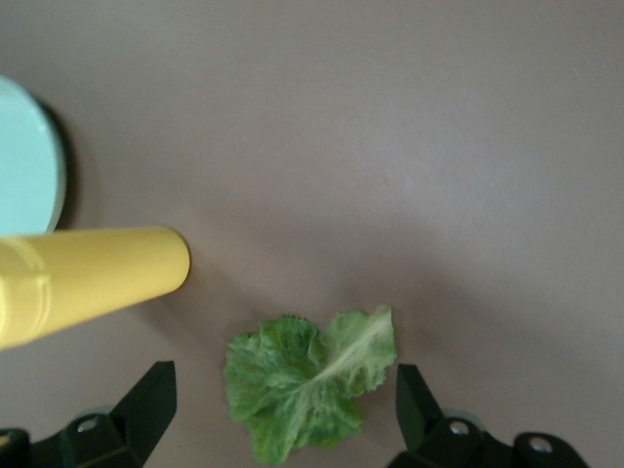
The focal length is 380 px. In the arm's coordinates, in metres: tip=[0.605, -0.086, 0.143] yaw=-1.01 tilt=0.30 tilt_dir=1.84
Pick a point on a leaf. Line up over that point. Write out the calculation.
Leaf: pixel (310, 379)
Where the gripper would land: (350, 303)
Gap right in the image: about -0.030 m
Gap up in the image: about -0.059 m
Image right, in the arm's axes = (cos(yaw), sin(yaw)) = (cos(-1.01), sin(-1.01)) = (0.532, -0.847)
Image up, in the arm's axes = (-sin(yaw), cos(yaw)) = (0.847, 0.532)
Move = gap right * image right + gap up * image up = -0.030 * (0.532, -0.847) + (-0.059) * (0.847, 0.532) = (-0.066, -0.006) m
Target = tip + move = (0.605, -0.086) + (-0.066, -0.006) = (0.539, -0.092) m
Length of the move = sqrt((-0.066)^2 + (-0.006)^2) = 0.066 m
Already lined up (within 0.02 m)? 0.066 >= 0.02, so no
